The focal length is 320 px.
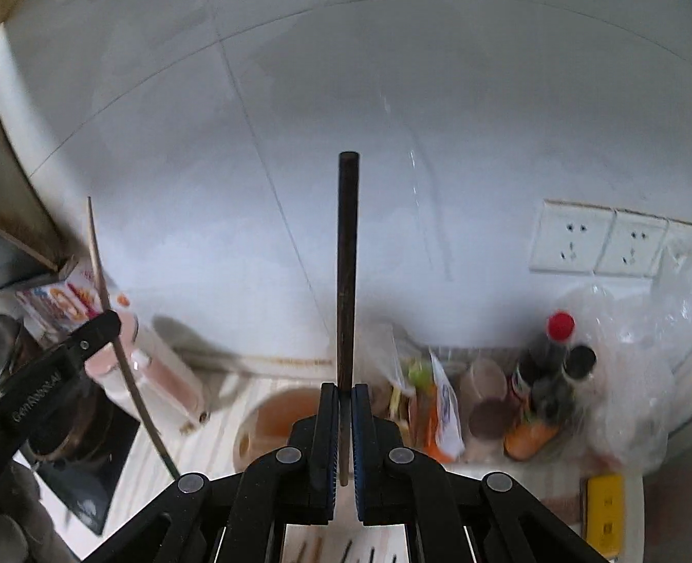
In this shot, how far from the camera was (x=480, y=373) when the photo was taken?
15.81 inches

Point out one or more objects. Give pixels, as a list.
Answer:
- dark chopstick (347, 271)

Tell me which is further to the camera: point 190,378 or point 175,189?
point 190,378

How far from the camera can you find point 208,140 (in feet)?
0.864

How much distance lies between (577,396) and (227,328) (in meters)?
0.517

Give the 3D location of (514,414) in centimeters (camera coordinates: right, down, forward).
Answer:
(20.9, 15.9, 32.5)

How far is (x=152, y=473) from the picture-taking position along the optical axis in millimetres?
436

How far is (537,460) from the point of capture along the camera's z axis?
355mm

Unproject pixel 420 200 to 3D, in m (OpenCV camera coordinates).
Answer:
(0.068, -0.075, 0.279)

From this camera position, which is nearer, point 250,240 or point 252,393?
point 250,240

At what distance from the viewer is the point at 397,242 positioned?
319 millimetres

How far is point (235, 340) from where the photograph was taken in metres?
0.522

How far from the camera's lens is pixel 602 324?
1.003ft

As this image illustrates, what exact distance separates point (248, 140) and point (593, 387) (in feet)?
1.563

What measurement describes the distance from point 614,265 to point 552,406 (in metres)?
0.177

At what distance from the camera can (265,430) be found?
294 mm

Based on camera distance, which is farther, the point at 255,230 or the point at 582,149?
the point at 255,230

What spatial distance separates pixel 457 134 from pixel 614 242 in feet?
0.688
